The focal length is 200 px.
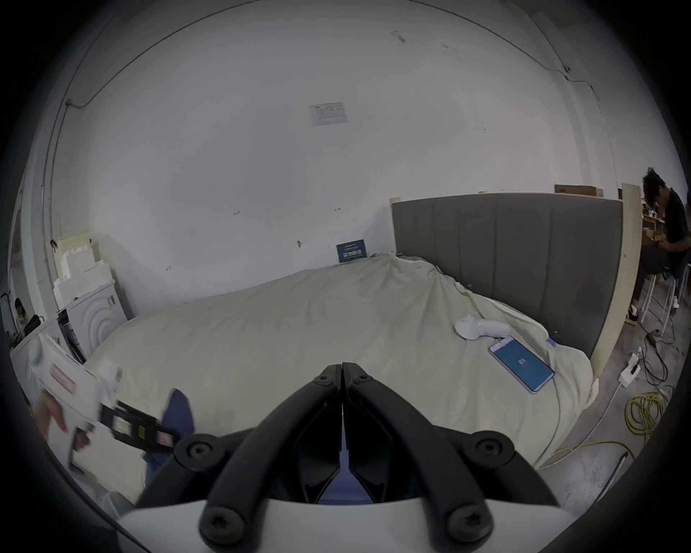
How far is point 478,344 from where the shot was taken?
37.1 cm

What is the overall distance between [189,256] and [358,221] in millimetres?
1133

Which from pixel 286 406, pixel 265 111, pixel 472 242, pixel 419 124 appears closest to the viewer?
pixel 286 406

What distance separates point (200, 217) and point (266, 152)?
22.66 inches

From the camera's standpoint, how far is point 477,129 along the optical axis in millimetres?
1150

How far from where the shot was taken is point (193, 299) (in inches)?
46.03

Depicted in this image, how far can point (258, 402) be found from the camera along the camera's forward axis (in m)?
0.347

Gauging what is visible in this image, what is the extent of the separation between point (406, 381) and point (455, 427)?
0.428ft

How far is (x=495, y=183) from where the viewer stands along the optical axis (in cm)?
130.9

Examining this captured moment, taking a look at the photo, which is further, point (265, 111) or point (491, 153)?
point (491, 153)

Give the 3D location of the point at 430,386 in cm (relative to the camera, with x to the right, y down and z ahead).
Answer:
(15.4, 19.8, 31.7)

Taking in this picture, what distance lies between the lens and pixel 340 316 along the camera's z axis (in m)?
0.614

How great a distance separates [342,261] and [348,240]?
138mm

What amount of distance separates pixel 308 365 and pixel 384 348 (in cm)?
17.6

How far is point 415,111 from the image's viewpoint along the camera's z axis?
1062mm

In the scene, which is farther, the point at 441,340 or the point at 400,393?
the point at 441,340

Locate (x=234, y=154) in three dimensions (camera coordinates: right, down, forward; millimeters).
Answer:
(-670, -743, 977)

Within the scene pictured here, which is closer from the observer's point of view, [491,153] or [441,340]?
[441,340]

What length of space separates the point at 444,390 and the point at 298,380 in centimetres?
29.4

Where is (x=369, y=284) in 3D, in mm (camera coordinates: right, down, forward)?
(93, 29, 787)

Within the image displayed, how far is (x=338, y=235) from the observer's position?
1.233m

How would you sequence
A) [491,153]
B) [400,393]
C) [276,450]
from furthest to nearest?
[491,153] > [400,393] > [276,450]

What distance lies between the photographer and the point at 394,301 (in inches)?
24.38
